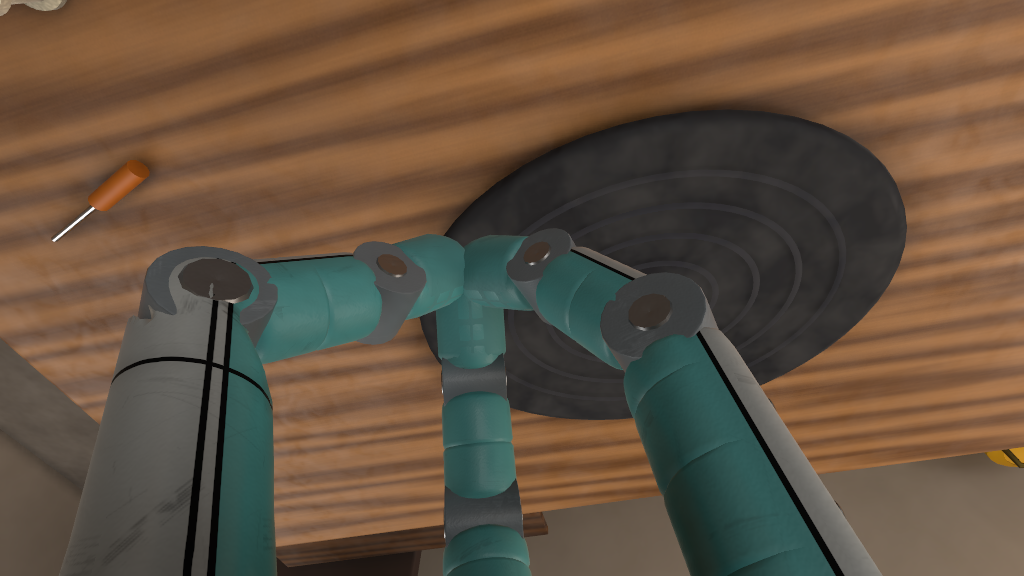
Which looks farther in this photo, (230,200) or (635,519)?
(635,519)

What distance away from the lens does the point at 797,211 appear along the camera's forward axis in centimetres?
41.9

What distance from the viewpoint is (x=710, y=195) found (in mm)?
411

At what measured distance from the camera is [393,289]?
9.5cm

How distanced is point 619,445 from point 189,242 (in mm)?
561

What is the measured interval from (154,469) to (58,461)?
260.7 cm

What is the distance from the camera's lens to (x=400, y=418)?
2.036 feet

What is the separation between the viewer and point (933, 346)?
1.779 ft

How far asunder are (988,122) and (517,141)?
394 millimetres

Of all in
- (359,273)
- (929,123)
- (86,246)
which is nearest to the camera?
(359,273)

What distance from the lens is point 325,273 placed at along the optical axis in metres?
0.087

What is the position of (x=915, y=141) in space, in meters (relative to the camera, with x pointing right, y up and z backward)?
(0.346, 0.126, -0.409)

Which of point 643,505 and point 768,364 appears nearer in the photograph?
point 768,364

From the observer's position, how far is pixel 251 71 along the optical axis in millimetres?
381

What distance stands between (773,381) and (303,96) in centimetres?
58.7

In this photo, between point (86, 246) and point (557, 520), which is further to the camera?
point (557, 520)

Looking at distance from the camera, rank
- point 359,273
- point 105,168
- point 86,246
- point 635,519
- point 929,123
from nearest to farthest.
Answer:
point 359,273 → point 929,123 → point 105,168 → point 86,246 → point 635,519

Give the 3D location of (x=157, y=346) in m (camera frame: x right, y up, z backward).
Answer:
(-0.046, -0.008, -0.062)

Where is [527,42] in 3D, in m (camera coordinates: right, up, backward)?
(0.012, 0.189, -0.368)

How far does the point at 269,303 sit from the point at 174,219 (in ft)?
1.580

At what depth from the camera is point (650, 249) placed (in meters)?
0.442

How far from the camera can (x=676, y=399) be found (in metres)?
0.065

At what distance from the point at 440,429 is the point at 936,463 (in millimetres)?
1830
